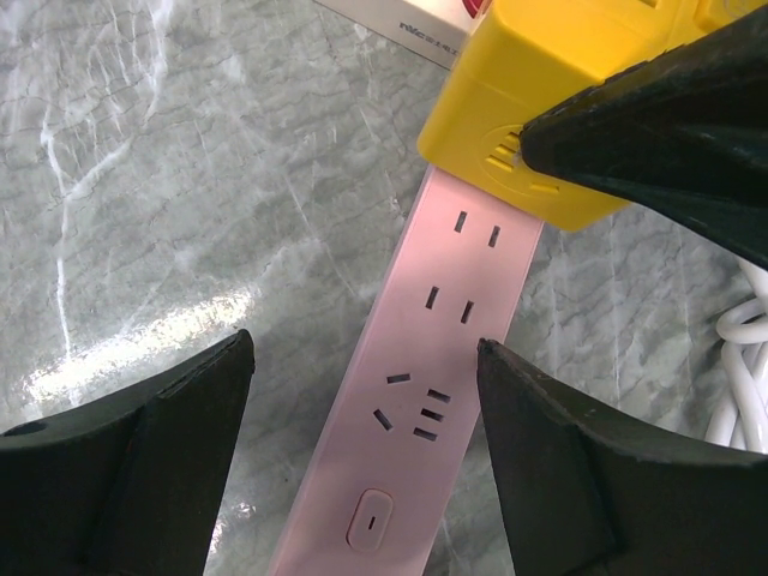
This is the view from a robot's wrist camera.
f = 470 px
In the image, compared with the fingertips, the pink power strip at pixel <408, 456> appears lower.
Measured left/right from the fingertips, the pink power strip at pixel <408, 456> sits 1.4 centimeters right.
